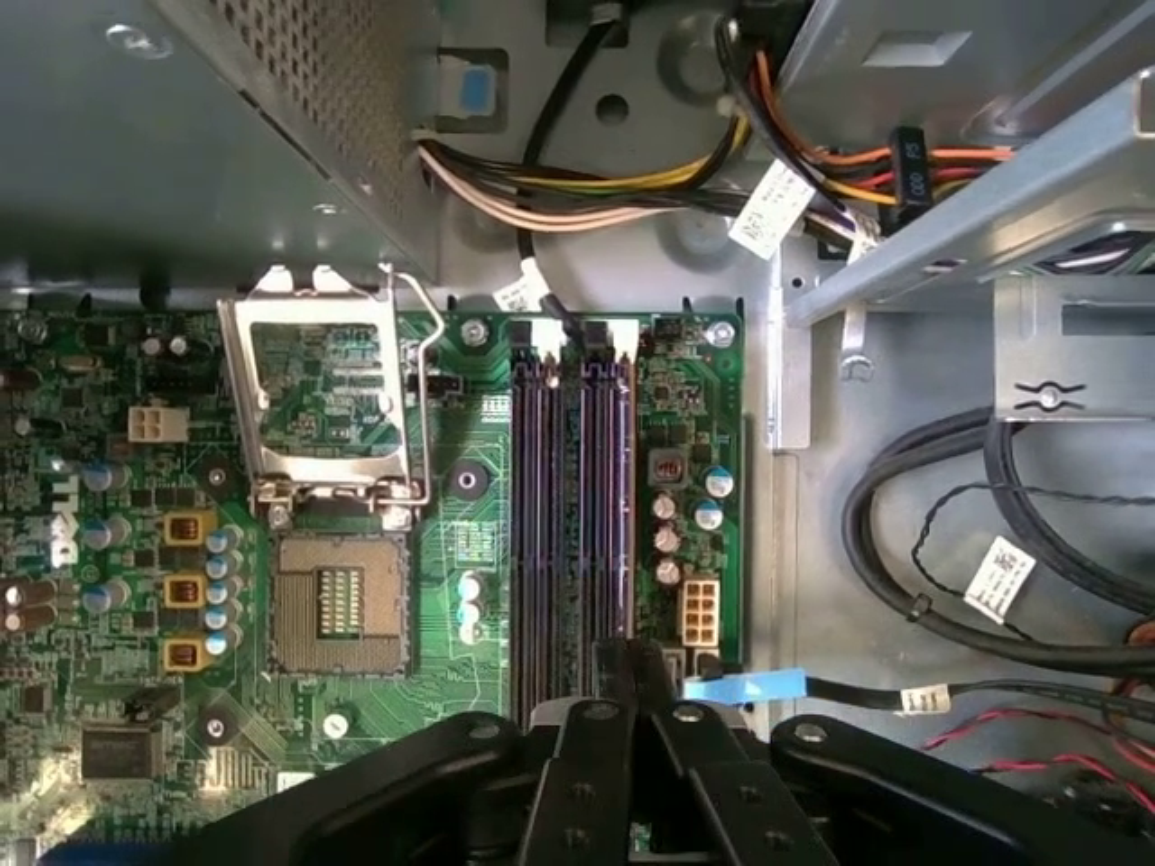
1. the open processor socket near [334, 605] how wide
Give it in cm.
4.0
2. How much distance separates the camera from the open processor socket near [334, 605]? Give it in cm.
21.1
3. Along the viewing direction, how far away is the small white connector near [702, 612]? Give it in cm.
20.0
